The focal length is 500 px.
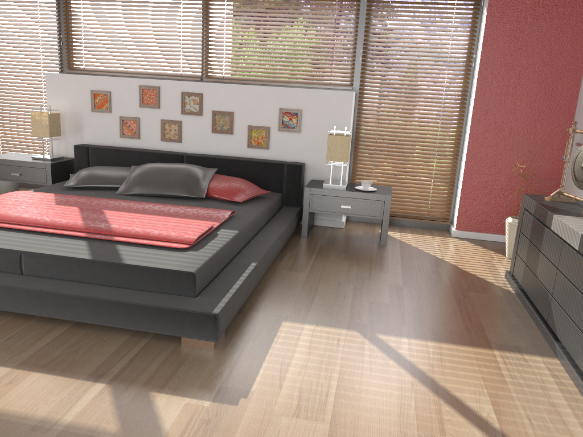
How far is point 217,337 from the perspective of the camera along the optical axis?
227cm

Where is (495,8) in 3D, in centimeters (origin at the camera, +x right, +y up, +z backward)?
(163, 168, -403)

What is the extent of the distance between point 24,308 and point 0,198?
1392mm

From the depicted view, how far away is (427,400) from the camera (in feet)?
6.65

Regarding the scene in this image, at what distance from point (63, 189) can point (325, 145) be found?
7.18 feet

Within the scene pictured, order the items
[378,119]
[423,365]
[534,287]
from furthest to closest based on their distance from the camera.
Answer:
[378,119] > [534,287] > [423,365]

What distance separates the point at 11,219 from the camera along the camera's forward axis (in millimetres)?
2933

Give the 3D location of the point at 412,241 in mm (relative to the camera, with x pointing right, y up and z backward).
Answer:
(1024, -195, -4273)

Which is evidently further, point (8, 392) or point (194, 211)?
point (194, 211)

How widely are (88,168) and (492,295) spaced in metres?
3.23

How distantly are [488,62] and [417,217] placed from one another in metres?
1.46

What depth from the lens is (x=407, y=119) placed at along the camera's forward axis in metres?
4.54

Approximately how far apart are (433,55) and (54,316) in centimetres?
359

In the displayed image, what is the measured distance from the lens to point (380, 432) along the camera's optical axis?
1820 millimetres

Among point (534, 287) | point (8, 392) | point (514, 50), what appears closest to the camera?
point (8, 392)

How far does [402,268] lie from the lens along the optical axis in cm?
358

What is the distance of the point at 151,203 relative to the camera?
139 inches

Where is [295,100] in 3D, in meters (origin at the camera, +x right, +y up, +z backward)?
(0.04, 1.02, -4.39)

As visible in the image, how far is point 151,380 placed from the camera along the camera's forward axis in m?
2.05

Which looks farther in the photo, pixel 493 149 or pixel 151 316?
pixel 493 149

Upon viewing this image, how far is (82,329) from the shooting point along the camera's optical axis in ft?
7.96

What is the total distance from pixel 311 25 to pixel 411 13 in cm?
87
